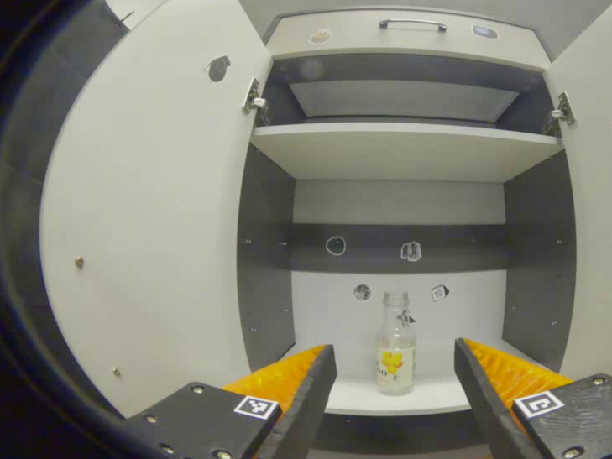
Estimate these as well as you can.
By my estimate, the bottle at (395, 347) is 34.7 centimetres from the camera.
Looking through the camera, pixel (244, 244) is about 41.7 centimetres away.
In the comparison between pixel (390, 198) and pixel (546, 152), the closer to the camera is pixel (546, 152).
The bottle at (395, 347) and pixel (244, 244) are 28.6 centimetres apart.
The vector from the open cabinet at (404, 154) to pixel (546, 152) has a length of 25.3 centimetres.
In this image, the depth of the open cabinet at (404, 154) is roughly 42.0 centimetres.
By my estimate, pixel (435, 307) is 54.4 centimetres from the camera.
